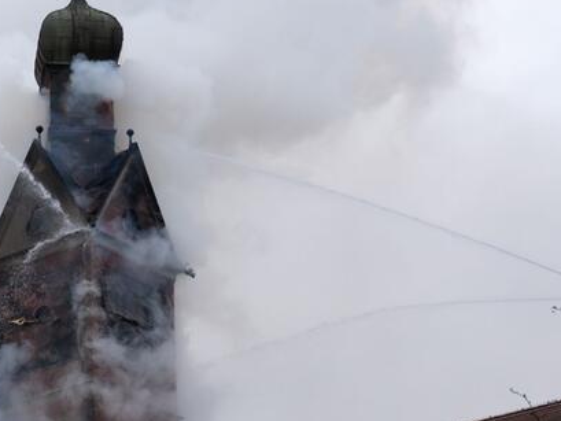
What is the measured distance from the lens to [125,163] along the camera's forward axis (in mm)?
64106

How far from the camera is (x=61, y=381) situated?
200ft

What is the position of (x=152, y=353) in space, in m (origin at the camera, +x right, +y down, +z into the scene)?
(-3.77, 4.22, 63.04)

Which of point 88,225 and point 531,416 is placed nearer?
point 531,416

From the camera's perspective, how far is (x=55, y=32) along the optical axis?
66677 mm

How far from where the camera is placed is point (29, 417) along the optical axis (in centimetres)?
6144

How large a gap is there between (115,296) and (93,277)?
3.18ft

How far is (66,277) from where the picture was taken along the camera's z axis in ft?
205

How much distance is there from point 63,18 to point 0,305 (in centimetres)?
951

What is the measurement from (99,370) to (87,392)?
93 cm

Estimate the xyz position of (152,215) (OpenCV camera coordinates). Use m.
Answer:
(-3.87, 0.17, 64.71)

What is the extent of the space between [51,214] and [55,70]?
5.26m

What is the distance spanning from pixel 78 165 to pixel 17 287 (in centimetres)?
435

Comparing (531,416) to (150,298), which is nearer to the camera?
(531,416)

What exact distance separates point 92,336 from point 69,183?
5.26 meters

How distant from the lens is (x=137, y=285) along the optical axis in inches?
2502

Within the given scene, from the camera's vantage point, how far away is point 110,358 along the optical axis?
6156 cm

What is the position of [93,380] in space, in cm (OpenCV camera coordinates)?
(-531, 485, 6073)

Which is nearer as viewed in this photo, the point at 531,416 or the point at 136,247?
the point at 531,416

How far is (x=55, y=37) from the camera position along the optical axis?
2625 inches

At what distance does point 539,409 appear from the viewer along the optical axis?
52.6m
